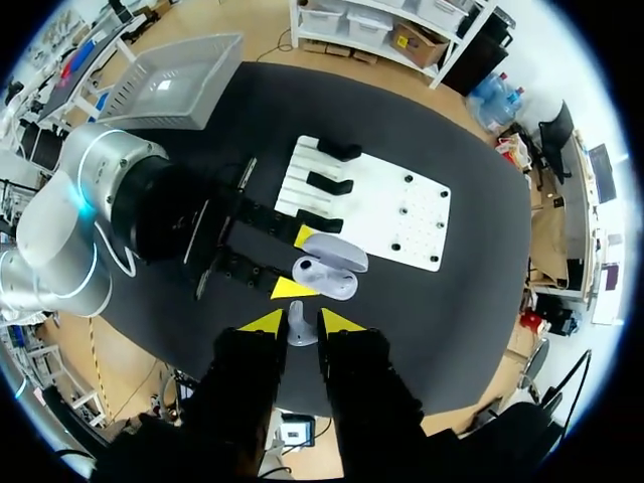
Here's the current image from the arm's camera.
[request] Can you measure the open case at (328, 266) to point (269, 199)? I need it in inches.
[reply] 8.1 inches
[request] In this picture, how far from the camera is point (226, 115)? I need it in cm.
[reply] 33.9 centimetres
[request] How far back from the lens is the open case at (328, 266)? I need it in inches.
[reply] 6.0 inches
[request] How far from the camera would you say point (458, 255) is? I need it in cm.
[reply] 33.2 centimetres
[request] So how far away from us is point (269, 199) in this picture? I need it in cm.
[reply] 32.8 centimetres
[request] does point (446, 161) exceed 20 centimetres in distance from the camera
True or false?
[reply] true
